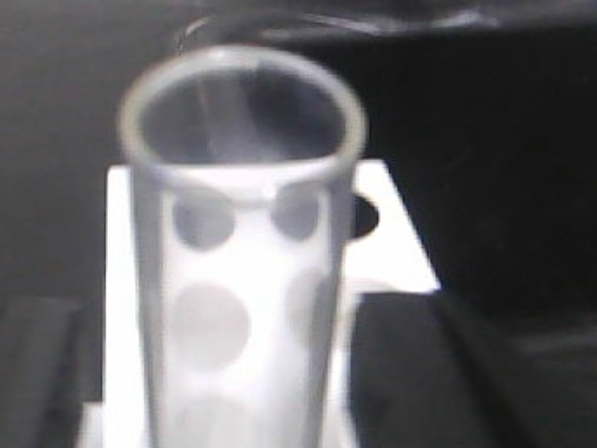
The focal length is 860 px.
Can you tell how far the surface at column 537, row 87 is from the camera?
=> Approximately 51.4 cm.
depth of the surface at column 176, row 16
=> Approximately 46.3 cm.
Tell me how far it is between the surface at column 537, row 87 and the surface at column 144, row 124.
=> Approximately 45.0 cm.
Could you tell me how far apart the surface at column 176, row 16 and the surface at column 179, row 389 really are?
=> Approximately 38.3 cm.
